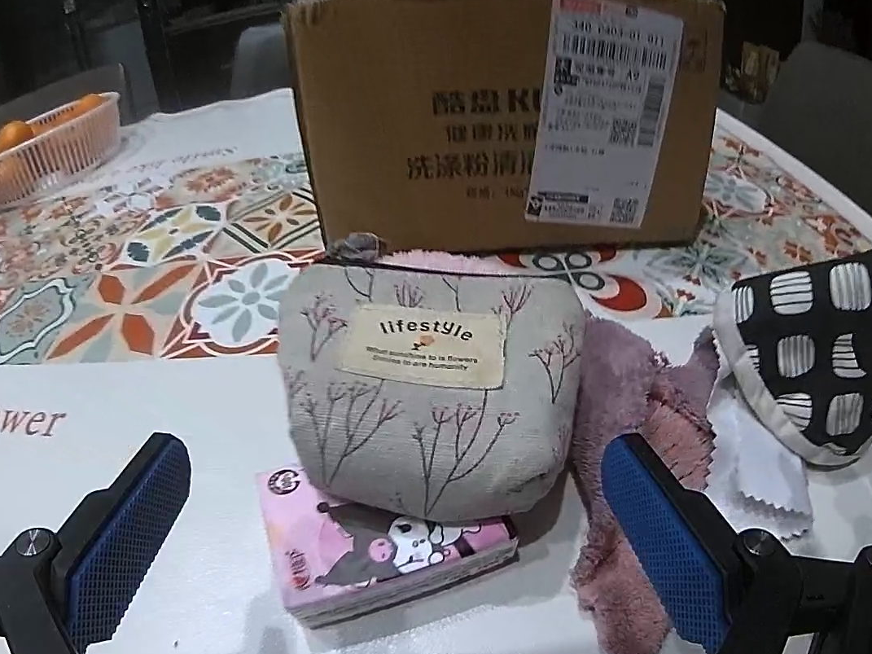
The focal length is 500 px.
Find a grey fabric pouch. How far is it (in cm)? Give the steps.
Pixel: (431, 389)
Edge pixels: (285, 381), (574, 407)
Apparent size = √((574 − 285)² + (407 − 381)²) = 290 px
True size ≈ 8.0 cm
Distance = focal length × true size ÷ apparent size = 500 × 8.0 ÷ 290 = 13.8 cm
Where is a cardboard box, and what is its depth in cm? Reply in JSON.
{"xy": [381, 59], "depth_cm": 21.8}
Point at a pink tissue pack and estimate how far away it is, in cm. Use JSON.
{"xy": [344, 559], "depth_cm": 12.5}
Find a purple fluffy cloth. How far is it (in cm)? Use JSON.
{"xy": [629, 389], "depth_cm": 15.6}
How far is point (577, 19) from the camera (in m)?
0.200
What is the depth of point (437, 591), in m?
0.139
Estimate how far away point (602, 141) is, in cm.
23.8
